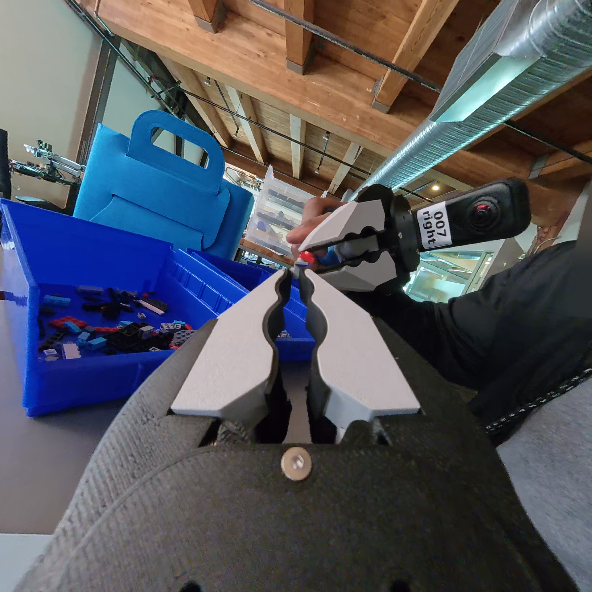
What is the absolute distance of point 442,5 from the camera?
1906mm

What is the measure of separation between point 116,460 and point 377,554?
5.5cm

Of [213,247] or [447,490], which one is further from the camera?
[213,247]

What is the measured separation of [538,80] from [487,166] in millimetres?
2248

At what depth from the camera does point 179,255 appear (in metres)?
0.441

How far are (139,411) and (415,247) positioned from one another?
24.9cm

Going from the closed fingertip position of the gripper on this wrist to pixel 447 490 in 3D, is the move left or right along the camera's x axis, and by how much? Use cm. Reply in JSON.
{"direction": "right", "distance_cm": 2.8}

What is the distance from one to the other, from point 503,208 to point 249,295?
0.661 ft

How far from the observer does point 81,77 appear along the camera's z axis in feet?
11.946

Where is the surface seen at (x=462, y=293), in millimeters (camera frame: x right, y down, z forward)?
(3242, -51, 4823)

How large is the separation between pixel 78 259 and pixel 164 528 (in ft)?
1.493

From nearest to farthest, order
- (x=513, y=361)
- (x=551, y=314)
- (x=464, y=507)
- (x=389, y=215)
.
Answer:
(x=464, y=507) → (x=389, y=215) → (x=551, y=314) → (x=513, y=361)

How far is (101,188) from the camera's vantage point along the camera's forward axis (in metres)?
0.499

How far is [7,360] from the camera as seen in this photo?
21.4 centimetres

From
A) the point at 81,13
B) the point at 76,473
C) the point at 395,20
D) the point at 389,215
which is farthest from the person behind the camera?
the point at 81,13

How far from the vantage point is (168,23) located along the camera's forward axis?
3.208 m

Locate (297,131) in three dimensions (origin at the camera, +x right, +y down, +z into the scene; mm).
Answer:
(21, -3176, 4787)

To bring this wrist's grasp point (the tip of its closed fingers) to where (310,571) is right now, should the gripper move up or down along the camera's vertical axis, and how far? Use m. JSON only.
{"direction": "down", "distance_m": 0.058}

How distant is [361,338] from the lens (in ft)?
0.282

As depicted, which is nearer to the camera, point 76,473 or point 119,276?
point 76,473

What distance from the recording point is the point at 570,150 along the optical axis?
2.463 meters

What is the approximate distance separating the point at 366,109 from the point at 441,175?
1.388m

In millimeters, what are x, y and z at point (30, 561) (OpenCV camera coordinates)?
(-124, 124, 116)

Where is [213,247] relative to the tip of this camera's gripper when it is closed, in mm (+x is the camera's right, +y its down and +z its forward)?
(-186, -94, 410)

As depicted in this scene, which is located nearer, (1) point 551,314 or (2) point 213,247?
(1) point 551,314

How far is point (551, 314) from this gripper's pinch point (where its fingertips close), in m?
0.329

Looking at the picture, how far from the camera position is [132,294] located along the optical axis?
1.367 feet
